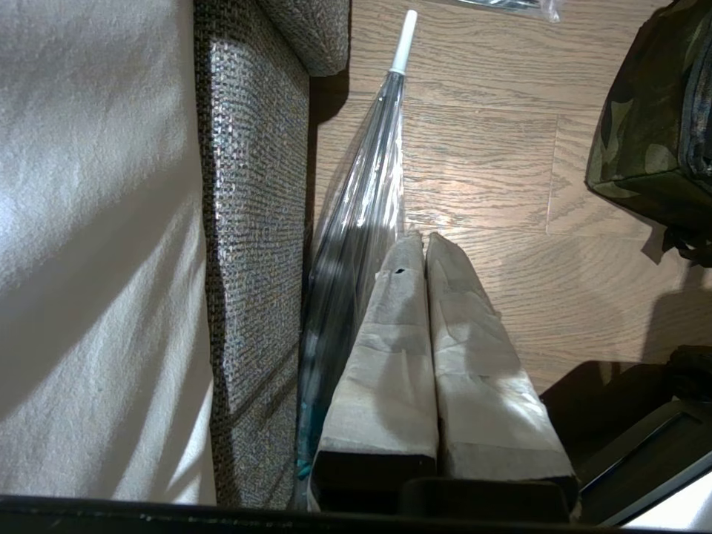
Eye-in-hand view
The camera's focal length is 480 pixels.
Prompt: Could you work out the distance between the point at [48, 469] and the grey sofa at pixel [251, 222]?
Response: 16.8 centimetres

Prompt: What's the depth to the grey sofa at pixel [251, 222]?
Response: 27.5 centimetres

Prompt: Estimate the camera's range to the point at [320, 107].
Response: 54.7 centimetres

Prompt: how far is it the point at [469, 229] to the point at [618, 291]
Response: 18.8 centimetres

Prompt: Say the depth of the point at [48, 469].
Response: 12.8 centimetres

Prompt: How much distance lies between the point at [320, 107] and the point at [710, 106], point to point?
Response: 37.1 centimetres

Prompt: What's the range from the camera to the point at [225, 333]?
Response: 26.0 centimetres

